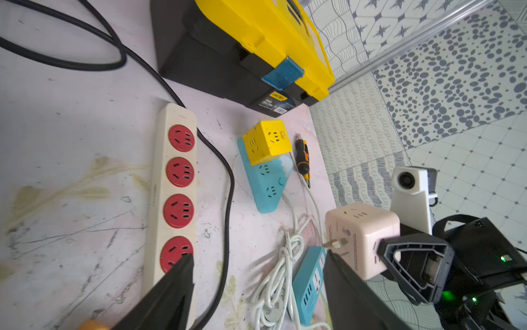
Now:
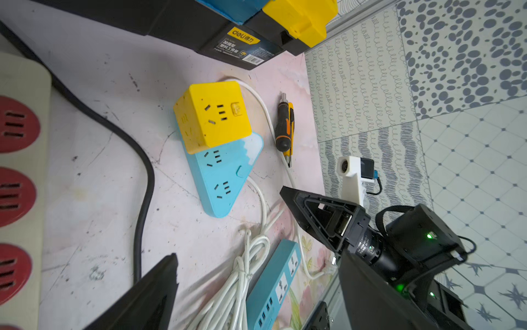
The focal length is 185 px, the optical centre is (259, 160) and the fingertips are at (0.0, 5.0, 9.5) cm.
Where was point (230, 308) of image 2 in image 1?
[282, 283]
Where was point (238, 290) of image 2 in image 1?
[287, 269]
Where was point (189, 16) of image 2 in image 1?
[251, 86]
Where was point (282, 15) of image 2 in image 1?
[304, 84]
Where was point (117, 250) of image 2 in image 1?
[215, 222]
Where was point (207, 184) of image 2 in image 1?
[262, 186]
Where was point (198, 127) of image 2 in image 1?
[264, 144]
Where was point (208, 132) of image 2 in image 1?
[271, 146]
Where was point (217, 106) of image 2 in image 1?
[274, 133]
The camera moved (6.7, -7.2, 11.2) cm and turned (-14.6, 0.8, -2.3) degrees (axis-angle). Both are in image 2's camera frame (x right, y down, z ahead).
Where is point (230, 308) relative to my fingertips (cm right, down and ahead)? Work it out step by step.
Same point in image 1: (282, 283)
Lens distortion: small
Corrected for the turn = (282, 283) rotated by (14.6, -0.8, 2.3) degrees = (273, 224)
Shift in y = 224 − 308 = -84 px
Pixels from centre = 224 − 160 = 64 px
Depth = (focal length × move down − pixels from centre × move ahead) / shift = (185 × (-7.2) − 64 × 11.2) / (-84) = (-1332 − 716.8) / (-84) = -2048.8 / (-84) = 24.4 cm
Right of the camera ≈ -3.9 cm
Down from the camera ≈ 18.3 cm
Offset = (right, down, depth) − fingertips = (-3.9, 18.3, 24.4) − (0.0, 5.0, 9.5) = (-3.9, 13.3, 14.9) cm
If I closed now, would that point be between the fingertips? no
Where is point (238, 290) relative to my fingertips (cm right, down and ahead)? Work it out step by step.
Same point in image 1: (287, 269)
Lens distortion: small
Corrected for the turn = (287, 269) rotated by (14.6, -0.8, 2.3) degrees = (279, 213)
Shift in y = 213 − 290 = -77 px
Pixels from centre = 213 − 160 = 53 px
Depth = (focal length × move down − pixels from centre × move ahead) / shift = (185 × (-7.2) − 53 × 11.2) / (-77) = (-1332 − 593.6) / (-77) = -1925.6 / (-77) = 25.0 cm
Right of the camera ≈ -2.8 cm
Down from the camera ≈ 16.4 cm
Offset = (right, down, depth) − fingertips = (-2.8, 16.4, 25.0) − (0.0, 5.0, 9.5) = (-2.8, 11.4, 15.5) cm
If I closed now, would that point be between the fingertips? no
